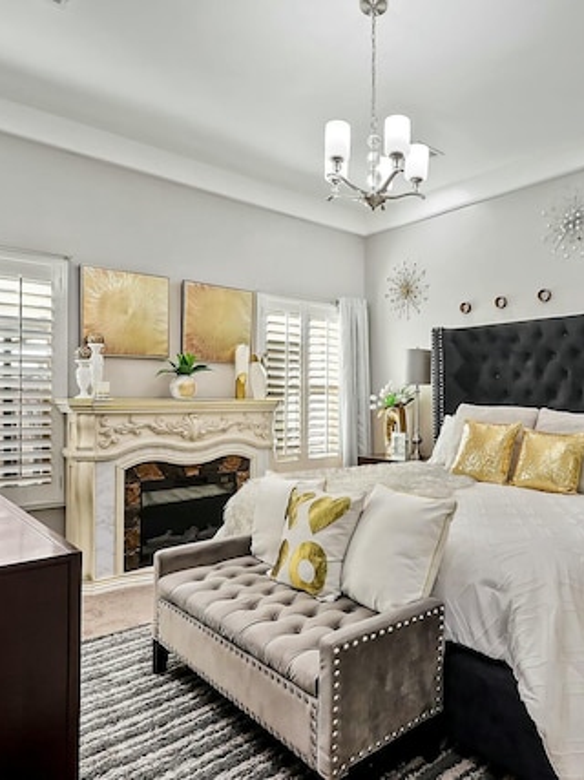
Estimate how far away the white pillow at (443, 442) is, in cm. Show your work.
Edges: (456, 415), (438, 465)
Real size ≈ 37.8 cm
Size in the image = √((456 − 438)² + (465 − 415)²) = 53 px
Focal length ≈ 560 px
Depth = focal length × real size / size in the image = 560 × 37.8 / 53 = 399.4 cm
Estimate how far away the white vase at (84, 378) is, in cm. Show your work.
Edges: (83, 358), (84, 397)
Real size ≈ 25.4 cm
Size in the image = √((84 − 83)² + (397 − 358)²) = 39 px
Depth = focal length × real size / size in the image = 560 × 25.4 / 39 = 364.7 cm
